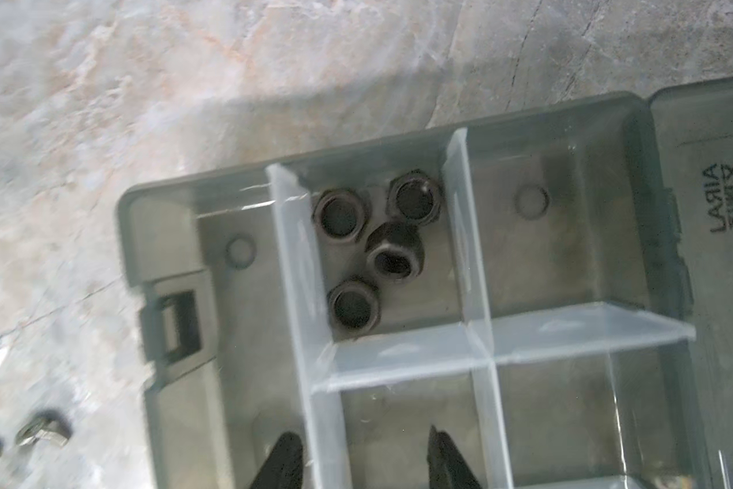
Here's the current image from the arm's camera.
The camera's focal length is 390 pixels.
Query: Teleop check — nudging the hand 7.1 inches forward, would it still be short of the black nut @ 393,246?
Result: No.
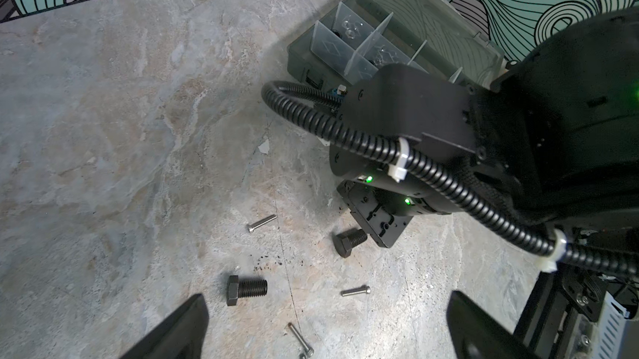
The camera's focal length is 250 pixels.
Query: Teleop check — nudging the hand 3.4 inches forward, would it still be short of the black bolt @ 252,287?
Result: Yes.
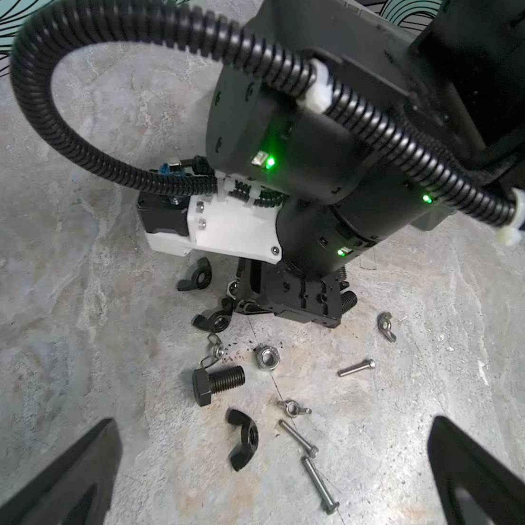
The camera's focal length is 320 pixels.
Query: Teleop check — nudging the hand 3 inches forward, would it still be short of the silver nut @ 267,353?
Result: Yes.
